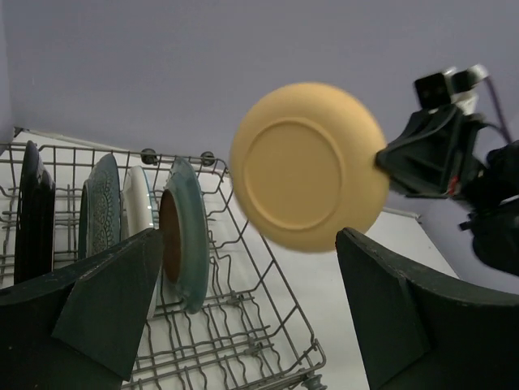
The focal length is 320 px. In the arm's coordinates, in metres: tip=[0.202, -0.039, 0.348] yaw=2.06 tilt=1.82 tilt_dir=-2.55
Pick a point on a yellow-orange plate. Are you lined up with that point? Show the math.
Yellow-orange plate: pixel (308, 166)
Spot straight below the gripper: below the picture
Offset right in the picture: about 0.073 m
Offset up in the picture: about 0.171 m
Picture right, in the arm's axes = (cos(yaw), sin(yaw)) = (cos(2.06), sin(2.06)) = (-0.470, 0.883)
Picture up, in the arm's axes = (-sin(yaw), cos(yaw)) = (-0.883, -0.470)
Move = offset right * picture right + offset up * picture up = 0.073 * (-0.470, 0.883) + 0.171 * (-0.883, -0.470) = (-0.185, -0.016) m
Target = tip + move = (0.202, -0.039) + (-0.185, -0.016) = (0.017, -0.055) m
Distance to move = sqrt((-0.185)^2 + (-0.016)^2) = 0.186 m
Lined up (within 0.02 m)? 0.186 >= 0.02, so no
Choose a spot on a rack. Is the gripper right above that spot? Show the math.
Rack: pixel (243, 325)
Spot straight below the gripper: below the picture
Offset right in the picture: about 0.107 m
Offset up in the picture: about 0.178 m
Picture right, in the arm's axes = (cos(yaw), sin(yaw)) = (cos(2.06), sin(2.06)) = (-0.470, 0.883)
Picture up, in the arm's axes = (-sin(yaw), cos(yaw)) = (-0.883, -0.470)
Move = offset right * picture right + offset up * picture up = 0.107 * (-0.470, 0.883) + 0.178 * (-0.883, -0.470) = (-0.207, 0.011) m
Target = tip + move = (0.202, -0.039) + (-0.207, 0.011) = (-0.005, -0.028) m
Distance to move = sqrt((-0.207)^2 + 0.011^2) = 0.207 m
Lined up (within 0.02 m)? 0.207 >= 0.02, so no
